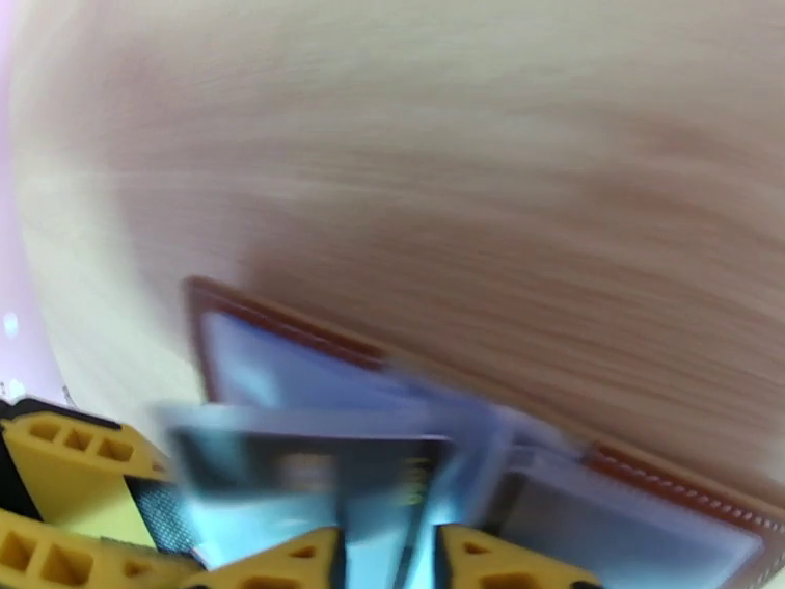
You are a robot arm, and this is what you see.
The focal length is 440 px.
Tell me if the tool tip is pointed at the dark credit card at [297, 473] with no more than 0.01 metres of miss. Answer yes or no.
No
